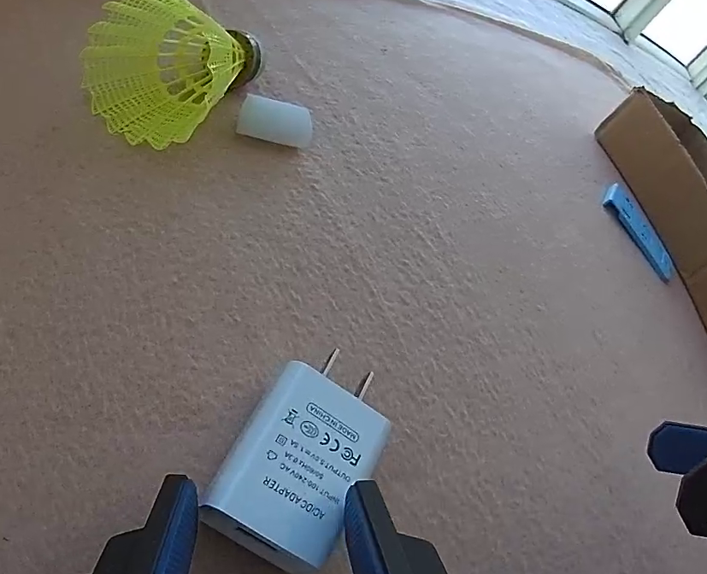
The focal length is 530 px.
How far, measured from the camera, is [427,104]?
31.0 cm

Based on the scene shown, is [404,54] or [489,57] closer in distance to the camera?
[404,54]

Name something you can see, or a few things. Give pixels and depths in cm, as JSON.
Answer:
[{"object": "cardboard box", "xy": [705, 232], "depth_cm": 36.4}, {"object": "small white cylinder", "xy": [273, 123], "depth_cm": 21.7}, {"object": "white plug adapter", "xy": [299, 469], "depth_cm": 12.7}, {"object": "yellow shuttlecock", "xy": [162, 83], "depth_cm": 17.9}]

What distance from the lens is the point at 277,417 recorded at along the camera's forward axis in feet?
0.437

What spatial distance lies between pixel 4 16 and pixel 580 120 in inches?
18.20

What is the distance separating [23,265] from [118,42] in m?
0.095

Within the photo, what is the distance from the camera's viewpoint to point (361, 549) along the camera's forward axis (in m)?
0.094

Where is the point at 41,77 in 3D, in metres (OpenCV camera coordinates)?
(-0.130, -0.097, 0.187)

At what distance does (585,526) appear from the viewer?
7.86 inches

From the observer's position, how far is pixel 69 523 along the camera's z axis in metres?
0.113

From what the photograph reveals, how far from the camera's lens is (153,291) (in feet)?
0.528

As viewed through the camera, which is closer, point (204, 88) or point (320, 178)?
point (204, 88)

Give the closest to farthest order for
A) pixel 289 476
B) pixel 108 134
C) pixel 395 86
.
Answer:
1. pixel 289 476
2. pixel 108 134
3. pixel 395 86

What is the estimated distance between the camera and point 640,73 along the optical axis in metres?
0.847

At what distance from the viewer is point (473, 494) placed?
18.0 cm

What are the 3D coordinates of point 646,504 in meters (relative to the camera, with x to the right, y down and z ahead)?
(0.160, 0.107, 0.229)

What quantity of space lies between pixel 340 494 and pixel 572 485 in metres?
0.133

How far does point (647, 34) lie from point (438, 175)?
51.67 inches
